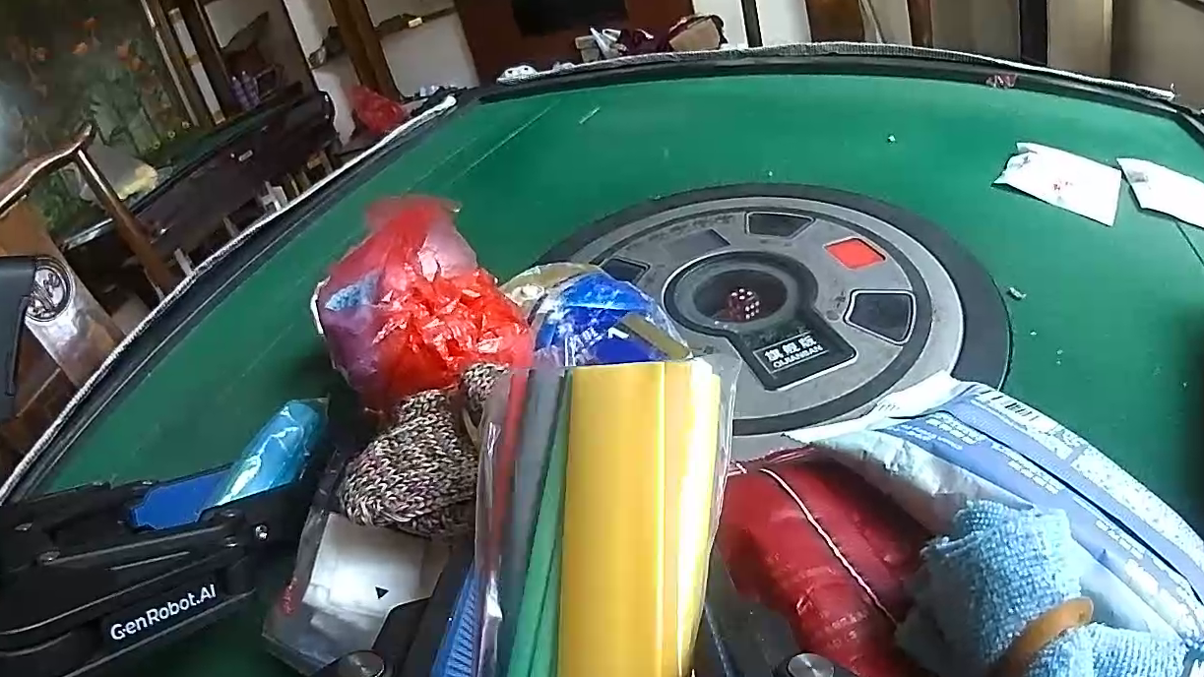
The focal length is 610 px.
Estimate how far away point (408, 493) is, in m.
0.130
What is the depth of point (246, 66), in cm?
292.8
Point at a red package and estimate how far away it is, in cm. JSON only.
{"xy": [405, 311], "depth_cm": 14.7}
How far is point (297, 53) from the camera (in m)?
2.796
